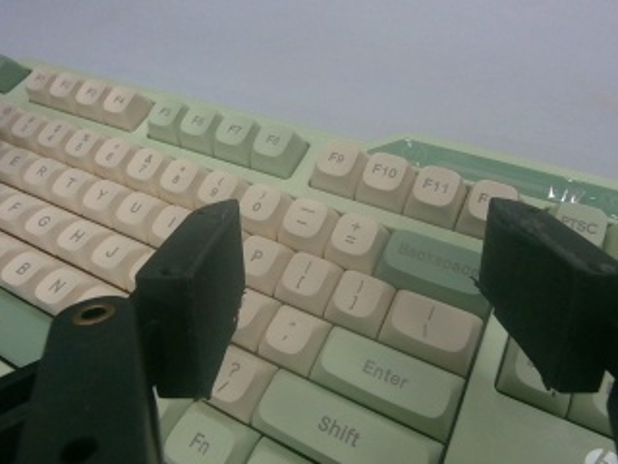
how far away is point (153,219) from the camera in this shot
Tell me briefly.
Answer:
Somewhere near 16.1 centimeters.
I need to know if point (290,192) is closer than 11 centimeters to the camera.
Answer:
no
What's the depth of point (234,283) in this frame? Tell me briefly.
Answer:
The camera is 9.2 centimeters from point (234,283).
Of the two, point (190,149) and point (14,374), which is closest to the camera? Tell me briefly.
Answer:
Point (14,374) is closest.
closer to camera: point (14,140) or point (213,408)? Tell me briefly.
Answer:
The nearer one is point (213,408).
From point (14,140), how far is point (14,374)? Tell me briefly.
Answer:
Close to 17.7 centimeters.
